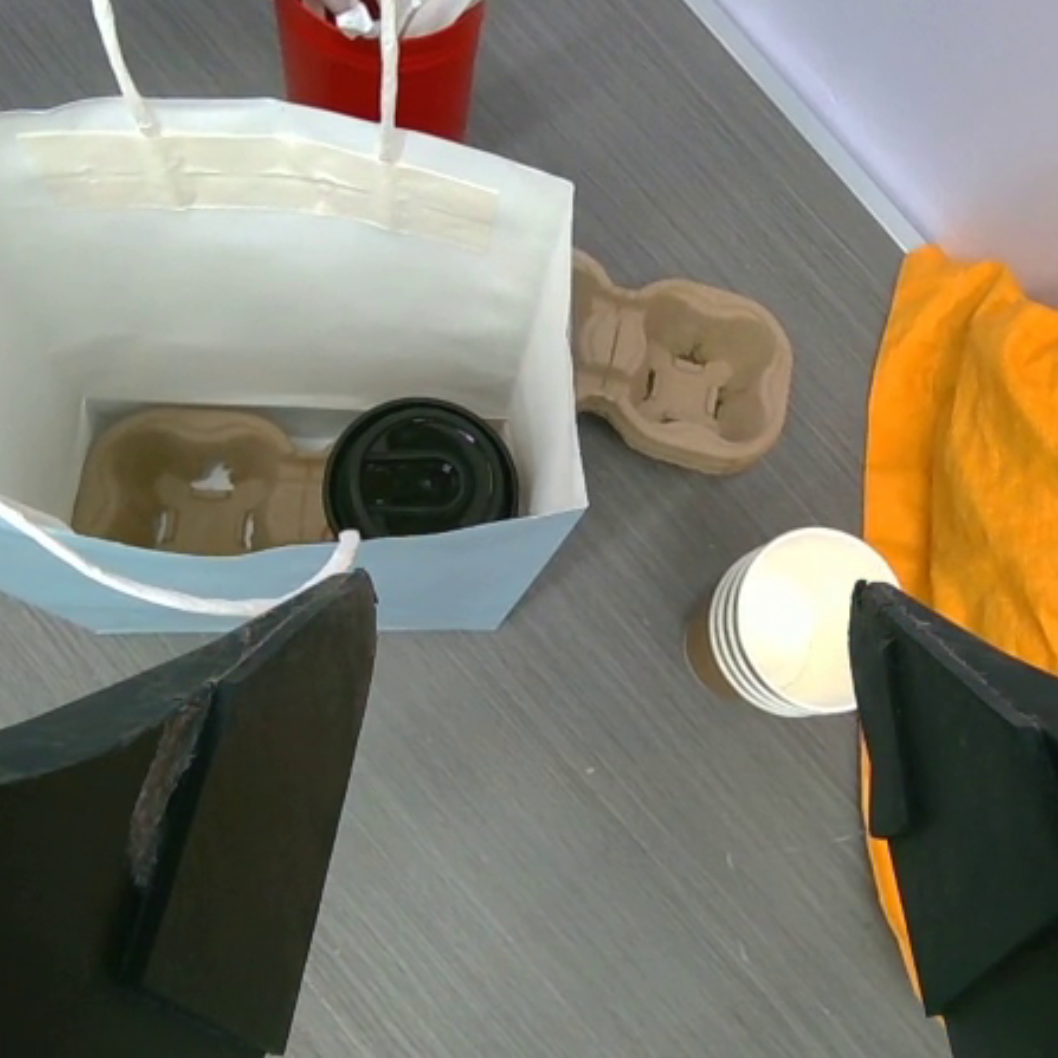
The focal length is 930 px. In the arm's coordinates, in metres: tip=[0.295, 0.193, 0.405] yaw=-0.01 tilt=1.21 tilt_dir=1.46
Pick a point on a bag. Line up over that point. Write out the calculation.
Bag: pixel (79, 263)
Where the gripper would land: (443, 736)
Offset right in the picture ≈ -0.160 m
Offset up in the picture ≈ 0.159 m
Picture right, in the arm's axes = (cos(yaw), sin(yaw)) = (cos(-0.01), sin(-0.01)) = (1.000, -0.010)
Picture up, in the arm's axes = (-sin(yaw), cos(yaw)) = (0.010, 1.000)
Move = offset right × picture right + offset up × picture up = -0.160 × (1.000, -0.010) + 0.159 × (0.010, 1.000) = (-0.158, 0.161) m
New position = tip + move = (0.295, 0.193) + (-0.158, 0.161) = (0.137, 0.354) m
Length of the move = √((-0.158)² + 0.161²) = 0.226 m
Lined up already (within 0.02 m)? 0.226 ≥ 0.02, so no
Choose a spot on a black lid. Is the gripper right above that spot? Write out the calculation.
Black lid: pixel (420, 465)
Where the gripper would land: (443, 736)
Offset right in the picture ≈ -0.026 m
Offset up in the picture ≈ 0.111 m
Picture right, in the arm's axes = (cos(yaw), sin(yaw)) = (cos(-0.01), sin(-0.01)) = (1.000, -0.010)
Picture up, in the arm's axes = (-sin(yaw), cos(yaw)) = (0.010, 1.000)
Move = offset right × picture right + offset up × picture up = -0.026 × (1.000, -0.010) + 0.111 × (0.010, 1.000) = (-0.025, 0.111) m
New position = tip + move = (0.295, 0.193) + (-0.025, 0.111) = (0.270, 0.304) m
Length of the move = √((-0.025)² + 0.111²) = 0.114 m
Lined up (within 0.02 m)? 0.114 ≥ 0.02, so no
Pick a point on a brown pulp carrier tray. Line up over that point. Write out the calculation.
Brown pulp carrier tray: pixel (682, 360)
Where the gripper would land: (443, 736)
Offset right in the picture ≈ 0.129 m
Offset up in the picture ≈ 0.226 m
Picture right, in the arm's axes = (cos(yaw), sin(yaw)) = (cos(-0.01), sin(-0.01)) = (1.000, -0.010)
Picture up, in the arm's axes = (-sin(yaw), cos(yaw)) = (0.010, 1.000)
Move = offset right × picture right + offset up × picture up = 0.129 × (1.000, -0.010) + 0.226 × (0.010, 1.000) = (0.131, 0.225) m
New position = tip + move = (0.295, 0.193) + (0.131, 0.225) = (0.426, 0.418) m
Length of the move = √(0.131² + 0.225²) = 0.260 m
Lined up already (within 0.02 m)? 0.260 ≥ 0.02, so no
